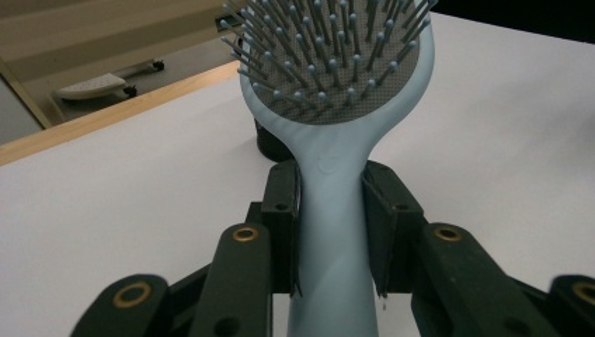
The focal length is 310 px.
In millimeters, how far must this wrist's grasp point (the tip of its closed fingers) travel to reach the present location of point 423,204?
143

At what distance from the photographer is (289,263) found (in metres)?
0.077

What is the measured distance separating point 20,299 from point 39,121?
125.8 centimetres

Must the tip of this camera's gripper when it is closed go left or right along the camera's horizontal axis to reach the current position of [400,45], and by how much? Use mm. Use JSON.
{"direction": "right", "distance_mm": 23}

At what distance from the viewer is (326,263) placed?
0.273 feet

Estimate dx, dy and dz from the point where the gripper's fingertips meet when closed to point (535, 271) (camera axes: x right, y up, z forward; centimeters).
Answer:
(13.4, -5.5, 6.9)

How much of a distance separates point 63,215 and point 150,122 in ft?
0.448

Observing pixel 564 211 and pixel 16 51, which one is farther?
pixel 16 51

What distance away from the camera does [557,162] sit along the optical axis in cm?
24.9

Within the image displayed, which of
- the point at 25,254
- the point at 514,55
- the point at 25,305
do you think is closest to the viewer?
the point at 25,305

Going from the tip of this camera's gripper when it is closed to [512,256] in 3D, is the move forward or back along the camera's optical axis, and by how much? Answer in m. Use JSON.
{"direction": "forward", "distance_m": 0.077}

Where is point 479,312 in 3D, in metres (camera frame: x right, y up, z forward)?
(0.029, -0.023, 0.048)

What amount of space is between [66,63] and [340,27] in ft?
4.585

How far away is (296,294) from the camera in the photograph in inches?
3.30

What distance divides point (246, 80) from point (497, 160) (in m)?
0.237

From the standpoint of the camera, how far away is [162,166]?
0.287 meters

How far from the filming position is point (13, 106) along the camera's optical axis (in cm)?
106.2

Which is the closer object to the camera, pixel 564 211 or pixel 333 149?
pixel 333 149

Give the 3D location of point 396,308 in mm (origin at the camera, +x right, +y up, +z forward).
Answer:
(56, -80, 173)

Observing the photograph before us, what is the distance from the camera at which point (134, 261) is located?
0.211 meters

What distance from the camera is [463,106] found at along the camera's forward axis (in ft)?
1.047

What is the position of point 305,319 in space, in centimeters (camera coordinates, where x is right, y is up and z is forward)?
(0.2, -3.9, 7.8)

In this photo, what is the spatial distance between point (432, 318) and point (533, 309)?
2.1 cm

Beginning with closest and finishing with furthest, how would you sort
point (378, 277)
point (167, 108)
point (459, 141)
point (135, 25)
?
point (378, 277) → point (459, 141) → point (167, 108) → point (135, 25)

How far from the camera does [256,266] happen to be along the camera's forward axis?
0.061m

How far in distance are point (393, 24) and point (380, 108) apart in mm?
27

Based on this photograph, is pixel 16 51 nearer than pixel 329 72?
No
